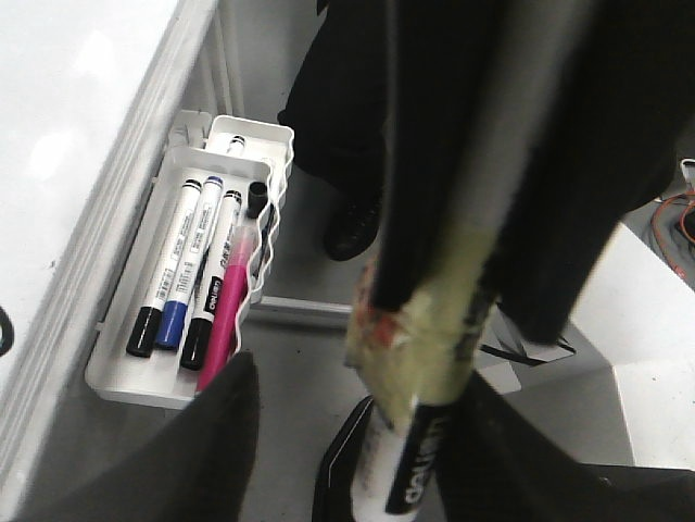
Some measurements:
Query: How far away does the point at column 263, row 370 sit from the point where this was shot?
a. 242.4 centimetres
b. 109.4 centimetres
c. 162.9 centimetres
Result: b
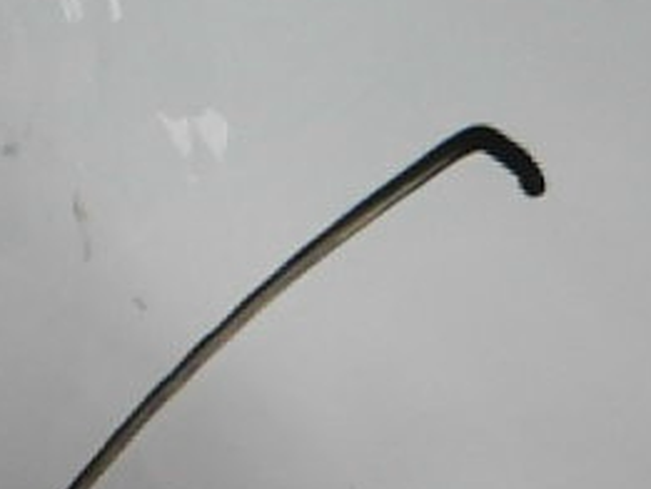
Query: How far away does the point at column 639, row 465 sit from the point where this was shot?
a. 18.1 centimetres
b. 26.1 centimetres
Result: a
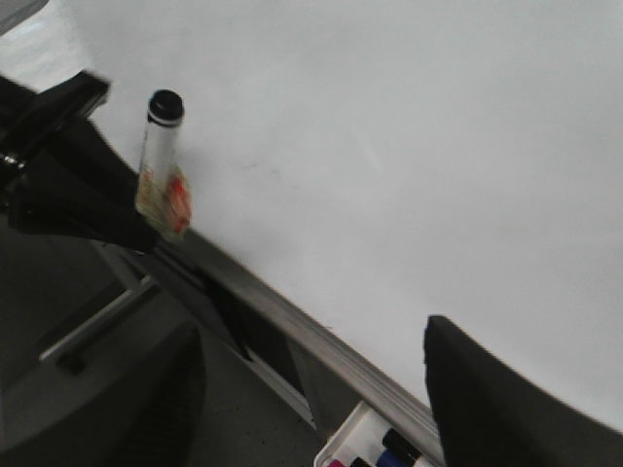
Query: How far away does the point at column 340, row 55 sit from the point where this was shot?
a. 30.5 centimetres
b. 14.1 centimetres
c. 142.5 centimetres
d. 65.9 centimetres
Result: a
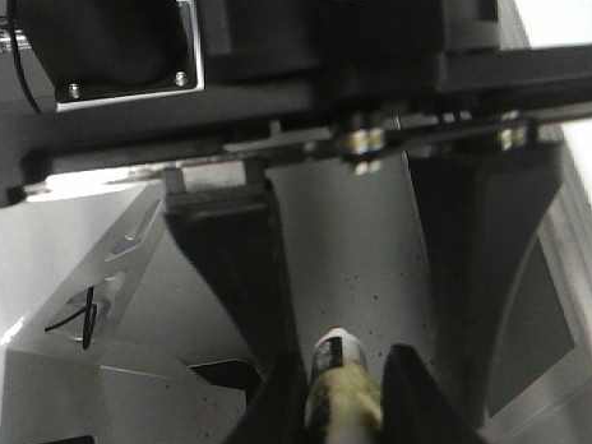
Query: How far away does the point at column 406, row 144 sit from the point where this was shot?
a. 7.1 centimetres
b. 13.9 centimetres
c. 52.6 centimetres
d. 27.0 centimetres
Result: b
